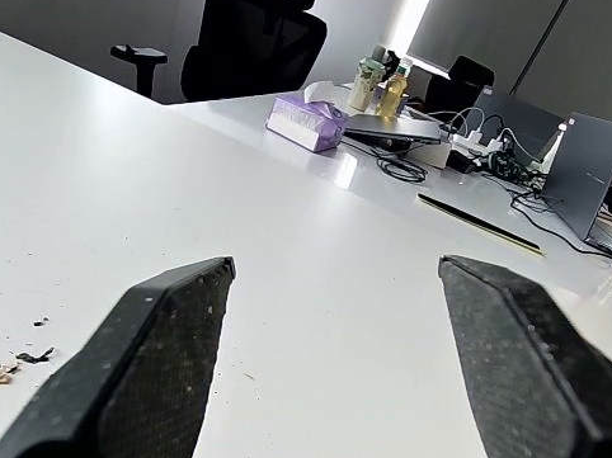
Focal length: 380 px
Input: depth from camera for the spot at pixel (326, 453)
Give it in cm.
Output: 17.9 cm
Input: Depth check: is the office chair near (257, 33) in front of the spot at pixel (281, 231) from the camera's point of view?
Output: nope
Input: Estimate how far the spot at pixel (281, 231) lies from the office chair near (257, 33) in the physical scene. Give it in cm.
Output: 147.6 cm
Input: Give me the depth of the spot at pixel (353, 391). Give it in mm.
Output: 218 mm
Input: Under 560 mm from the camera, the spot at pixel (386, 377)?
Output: yep
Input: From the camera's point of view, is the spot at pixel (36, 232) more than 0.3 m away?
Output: nope
